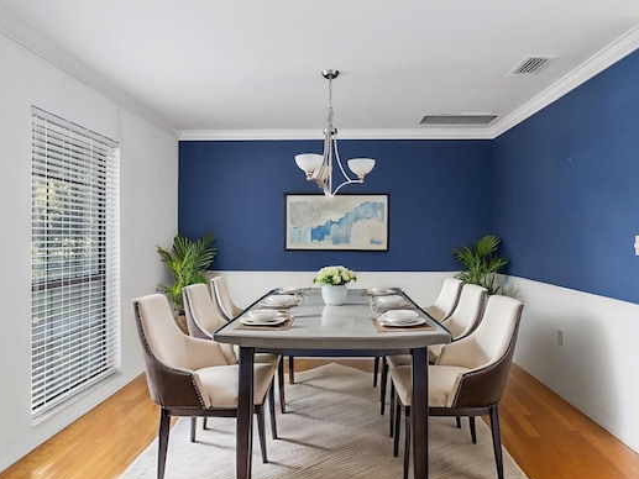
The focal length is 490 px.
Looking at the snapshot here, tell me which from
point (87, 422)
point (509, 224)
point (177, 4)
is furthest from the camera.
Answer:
point (509, 224)

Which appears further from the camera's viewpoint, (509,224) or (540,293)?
(509,224)

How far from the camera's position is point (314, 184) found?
5.90 metres

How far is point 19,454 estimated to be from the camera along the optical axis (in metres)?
2.93

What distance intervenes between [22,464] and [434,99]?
4.05 metres

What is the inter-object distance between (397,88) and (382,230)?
83.6 inches

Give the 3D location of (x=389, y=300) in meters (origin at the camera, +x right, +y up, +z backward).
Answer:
(0.51, -0.44, -3.54)

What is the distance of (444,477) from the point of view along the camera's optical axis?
2.65m

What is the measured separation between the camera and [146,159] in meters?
4.98

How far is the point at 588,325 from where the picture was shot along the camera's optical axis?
352 cm

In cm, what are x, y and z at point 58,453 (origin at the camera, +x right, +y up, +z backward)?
(-155, -128, -299)

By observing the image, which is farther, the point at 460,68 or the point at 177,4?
the point at 460,68

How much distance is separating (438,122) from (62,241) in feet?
12.6

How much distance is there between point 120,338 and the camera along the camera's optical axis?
4.35 metres

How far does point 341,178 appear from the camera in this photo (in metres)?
5.88

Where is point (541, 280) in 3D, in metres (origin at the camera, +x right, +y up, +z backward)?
(2.00, -0.37, -4.38)

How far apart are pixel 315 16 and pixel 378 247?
3469 mm

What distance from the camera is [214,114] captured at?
5034 mm

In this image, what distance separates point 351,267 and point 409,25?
345 centimetres

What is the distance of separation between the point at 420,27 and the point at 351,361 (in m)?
3.43

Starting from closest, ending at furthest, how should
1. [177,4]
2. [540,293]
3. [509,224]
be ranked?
[177,4], [540,293], [509,224]

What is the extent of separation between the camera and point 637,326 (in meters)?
2.96

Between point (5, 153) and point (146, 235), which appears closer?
point (5, 153)
